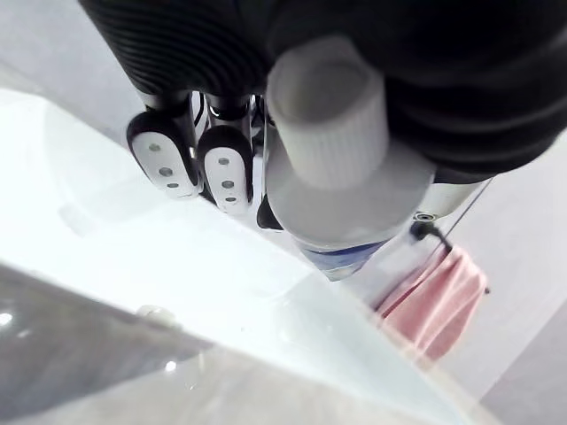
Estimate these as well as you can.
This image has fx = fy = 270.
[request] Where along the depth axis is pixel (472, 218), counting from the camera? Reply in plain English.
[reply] The depth of pixel (472, 218) is 73.7 centimetres.
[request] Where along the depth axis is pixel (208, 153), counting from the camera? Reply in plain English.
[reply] The depth of pixel (208, 153) is 8.9 centimetres.
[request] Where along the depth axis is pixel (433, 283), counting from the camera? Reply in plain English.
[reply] The depth of pixel (433, 283) is 68.6 centimetres.
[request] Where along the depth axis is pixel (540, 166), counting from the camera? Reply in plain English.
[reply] The depth of pixel (540, 166) is 77.4 centimetres.
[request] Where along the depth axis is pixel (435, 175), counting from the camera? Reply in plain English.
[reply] The depth of pixel (435, 175) is 7.0 centimetres.
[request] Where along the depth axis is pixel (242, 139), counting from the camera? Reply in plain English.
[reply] The depth of pixel (242, 139) is 8.8 centimetres.
